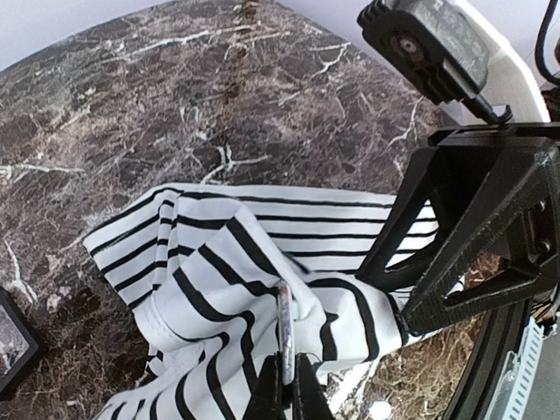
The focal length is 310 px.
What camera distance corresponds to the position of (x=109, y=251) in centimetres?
22.7

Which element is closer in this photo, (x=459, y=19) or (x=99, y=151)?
(x=459, y=19)

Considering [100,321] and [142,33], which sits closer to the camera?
[100,321]

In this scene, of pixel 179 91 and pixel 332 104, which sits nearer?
pixel 179 91

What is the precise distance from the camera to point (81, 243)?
23.1 centimetres

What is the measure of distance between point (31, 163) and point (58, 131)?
1.98 inches

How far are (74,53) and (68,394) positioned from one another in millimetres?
434

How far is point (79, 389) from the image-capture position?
0.174 metres

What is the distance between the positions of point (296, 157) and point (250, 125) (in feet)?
0.213

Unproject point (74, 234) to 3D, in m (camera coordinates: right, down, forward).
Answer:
(-0.180, 0.022, 0.233)

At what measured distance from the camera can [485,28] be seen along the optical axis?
0.088 m

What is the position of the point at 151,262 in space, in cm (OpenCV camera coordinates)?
(-10.7, 4.4, 24.1)

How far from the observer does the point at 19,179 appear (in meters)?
0.239

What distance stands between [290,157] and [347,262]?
13.0 centimetres

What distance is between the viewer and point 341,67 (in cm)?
47.0

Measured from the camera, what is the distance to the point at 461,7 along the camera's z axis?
0.085 metres

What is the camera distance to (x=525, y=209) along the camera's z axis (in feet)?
0.288

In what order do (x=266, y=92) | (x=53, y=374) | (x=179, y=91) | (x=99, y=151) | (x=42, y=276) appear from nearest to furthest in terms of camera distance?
(x=53, y=374)
(x=42, y=276)
(x=99, y=151)
(x=179, y=91)
(x=266, y=92)

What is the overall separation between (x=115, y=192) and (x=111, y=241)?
55 mm

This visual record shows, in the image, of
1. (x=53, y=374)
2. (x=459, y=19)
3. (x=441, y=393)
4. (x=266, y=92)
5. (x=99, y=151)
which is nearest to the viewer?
(x=459, y=19)

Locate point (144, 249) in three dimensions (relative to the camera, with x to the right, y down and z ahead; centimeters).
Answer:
(-11.4, 3.3, 24.4)

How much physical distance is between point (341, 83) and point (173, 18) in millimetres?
306

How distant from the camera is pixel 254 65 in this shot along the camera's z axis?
41.2 cm
